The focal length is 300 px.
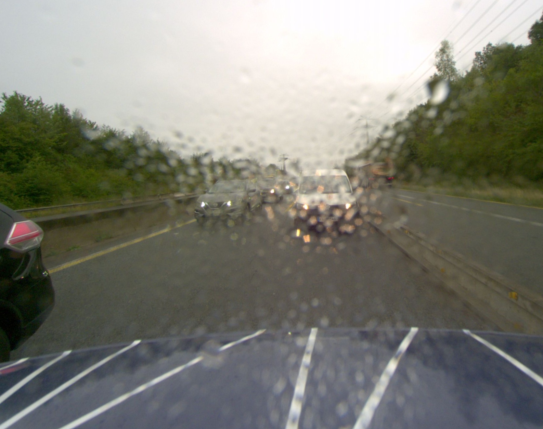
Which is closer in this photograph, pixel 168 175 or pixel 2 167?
pixel 2 167

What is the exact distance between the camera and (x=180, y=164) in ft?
256

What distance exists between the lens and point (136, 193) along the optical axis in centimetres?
4908

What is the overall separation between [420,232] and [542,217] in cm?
508

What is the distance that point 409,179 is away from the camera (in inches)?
1432

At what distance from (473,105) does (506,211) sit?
1988cm

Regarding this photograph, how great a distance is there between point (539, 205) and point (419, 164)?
24550 mm

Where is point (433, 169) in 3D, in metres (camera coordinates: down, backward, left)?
(-4.73, -29.42, -17.60)

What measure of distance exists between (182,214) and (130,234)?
12.5ft

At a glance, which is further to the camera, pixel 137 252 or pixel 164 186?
pixel 164 186

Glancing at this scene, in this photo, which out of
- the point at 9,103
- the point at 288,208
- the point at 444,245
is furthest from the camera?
the point at 9,103

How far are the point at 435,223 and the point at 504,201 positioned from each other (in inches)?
294

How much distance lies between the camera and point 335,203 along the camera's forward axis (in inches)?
303

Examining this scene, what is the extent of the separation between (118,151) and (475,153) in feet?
168

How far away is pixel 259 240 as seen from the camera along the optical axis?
27.1 feet

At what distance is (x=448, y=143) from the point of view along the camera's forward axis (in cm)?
2649

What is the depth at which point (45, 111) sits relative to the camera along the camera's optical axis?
40.7 m

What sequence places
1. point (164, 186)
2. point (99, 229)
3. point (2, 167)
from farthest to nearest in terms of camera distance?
point (164, 186), point (2, 167), point (99, 229)

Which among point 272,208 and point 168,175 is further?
point 168,175

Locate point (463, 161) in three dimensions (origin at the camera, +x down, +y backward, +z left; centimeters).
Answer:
(-432, -2228, -1614)

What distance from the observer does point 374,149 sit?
63.4 meters

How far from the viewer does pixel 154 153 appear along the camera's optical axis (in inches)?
2483

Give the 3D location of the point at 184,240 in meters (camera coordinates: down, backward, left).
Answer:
(0.70, -9.10, 2.39)
